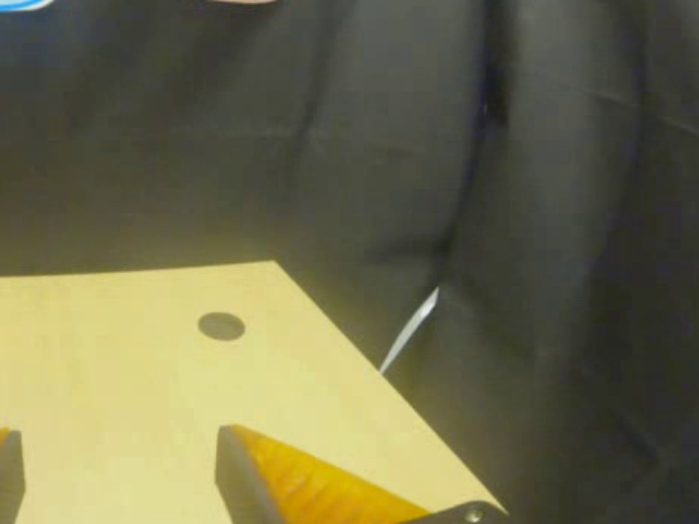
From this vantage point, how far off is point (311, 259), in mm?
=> ~698mm
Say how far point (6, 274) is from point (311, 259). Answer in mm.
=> ~413mm
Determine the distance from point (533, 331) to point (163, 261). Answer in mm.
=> ~517mm
